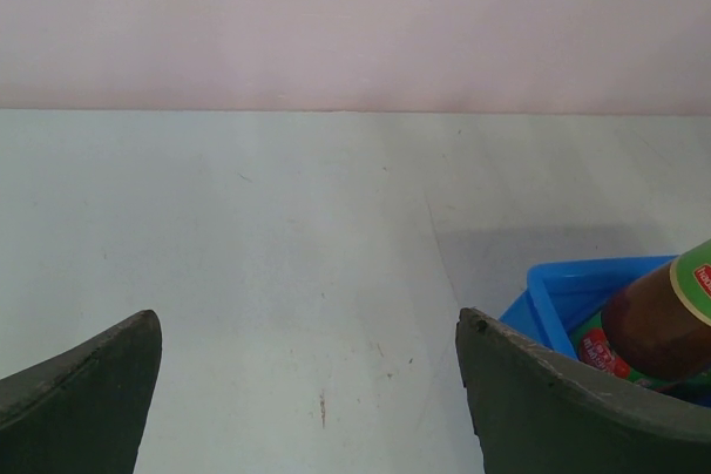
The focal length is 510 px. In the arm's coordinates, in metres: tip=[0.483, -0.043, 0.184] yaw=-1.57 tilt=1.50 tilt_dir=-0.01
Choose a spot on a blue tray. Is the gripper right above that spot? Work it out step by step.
Blue tray: pixel (571, 285)
Spot straight below the gripper: (276, 463)
Offset right in the picture ≈ 0.161 m
Offset up in the picture ≈ 0.082 m
Picture right, in the arm's axes = (cos(yaw), sin(yaw)) = (cos(-1.57), sin(-1.57)) = (0.001, -1.000)
Picture up, in the arm's axes = (-sin(yaw), cos(yaw)) = (1.000, 0.001)
Move = offset right * picture right + offset up * picture up = 0.161 * (0.001, -1.000) + 0.082 * (1.000, 0.001) = (0.082, -0.161) m
New position = tip + move = (0.483, -0.043) + (0.082, -0.161) = (0.565, -0.204) m
Length of the move = sqrt(0.082^2 + (-0.161)^2) = 0.181 m
Lined up (within 0.02 m)? 0.181 >= 0.02, so no
